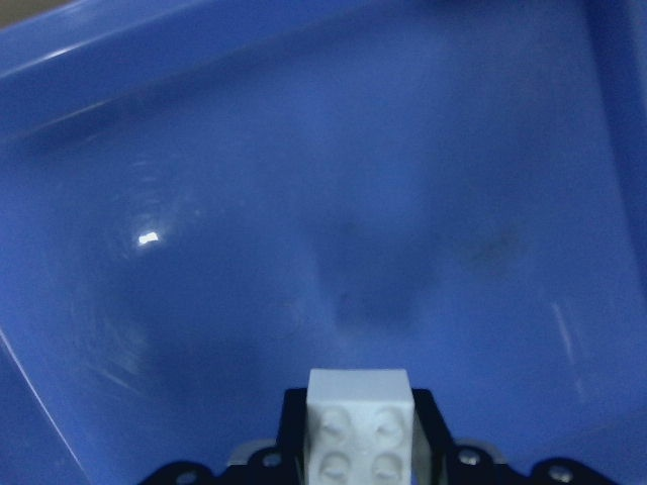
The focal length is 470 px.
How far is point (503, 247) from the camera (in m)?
0.202
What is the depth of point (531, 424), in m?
0.223
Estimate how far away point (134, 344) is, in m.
0.205
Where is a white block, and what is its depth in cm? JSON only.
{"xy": [360, 409], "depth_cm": 13.5}
